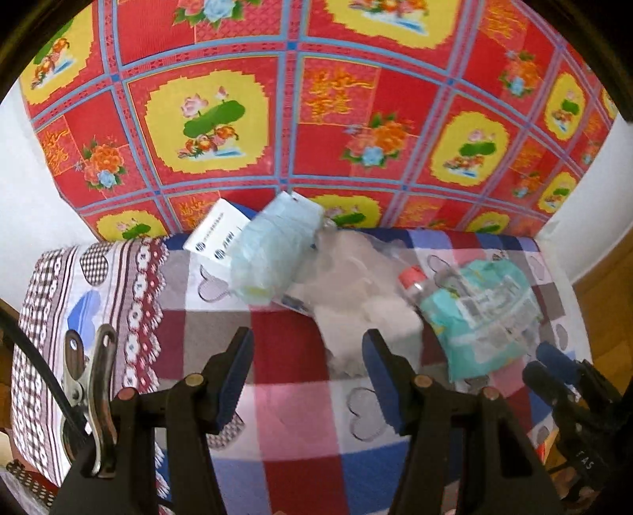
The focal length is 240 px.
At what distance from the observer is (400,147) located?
0.721 feet

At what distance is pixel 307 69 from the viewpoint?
145mm

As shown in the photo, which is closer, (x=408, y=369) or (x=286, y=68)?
(x=408, y=369)

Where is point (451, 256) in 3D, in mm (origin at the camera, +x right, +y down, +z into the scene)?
(217, -22, 316)

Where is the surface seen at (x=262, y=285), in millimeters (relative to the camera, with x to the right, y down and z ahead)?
(-37, 13, 205)

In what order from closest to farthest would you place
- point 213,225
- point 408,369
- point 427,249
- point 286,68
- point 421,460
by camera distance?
point 421,460 → point 408,369 → point 286,68 → point 213,225 → point 427,249

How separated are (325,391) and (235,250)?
6.36 inches

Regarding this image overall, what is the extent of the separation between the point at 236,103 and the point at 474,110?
239mm

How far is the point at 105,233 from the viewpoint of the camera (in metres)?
0.263

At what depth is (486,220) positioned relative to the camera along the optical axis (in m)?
0.334

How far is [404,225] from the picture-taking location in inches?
13.30

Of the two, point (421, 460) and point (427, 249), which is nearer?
point (421, 460)

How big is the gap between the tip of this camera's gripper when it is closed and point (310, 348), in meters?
0.116

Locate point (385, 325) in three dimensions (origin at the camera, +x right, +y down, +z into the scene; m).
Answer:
(0.061, 0.042, 0.176)

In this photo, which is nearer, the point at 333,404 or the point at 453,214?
the point at 333,404

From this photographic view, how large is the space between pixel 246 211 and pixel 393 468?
31.8 cm

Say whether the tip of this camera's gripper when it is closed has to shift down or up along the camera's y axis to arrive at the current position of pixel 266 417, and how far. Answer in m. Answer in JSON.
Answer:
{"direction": "down", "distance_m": 0.105}

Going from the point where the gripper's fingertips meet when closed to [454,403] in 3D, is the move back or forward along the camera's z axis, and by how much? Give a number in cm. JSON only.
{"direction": "back", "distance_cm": 6.6}

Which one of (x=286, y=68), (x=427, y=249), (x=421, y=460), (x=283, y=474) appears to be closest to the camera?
(x=421, y=460)

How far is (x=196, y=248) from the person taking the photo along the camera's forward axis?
0.744ft

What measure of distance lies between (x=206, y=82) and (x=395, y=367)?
0.746 feet

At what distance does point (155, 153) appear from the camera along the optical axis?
7.33 inches

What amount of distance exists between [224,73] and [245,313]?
0.759ft

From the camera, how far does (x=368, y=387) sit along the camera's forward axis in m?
0.221

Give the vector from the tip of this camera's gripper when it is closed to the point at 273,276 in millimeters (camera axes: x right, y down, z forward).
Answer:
(-28, -30, 79)

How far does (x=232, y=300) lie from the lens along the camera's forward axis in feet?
0.841

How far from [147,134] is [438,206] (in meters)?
0.369
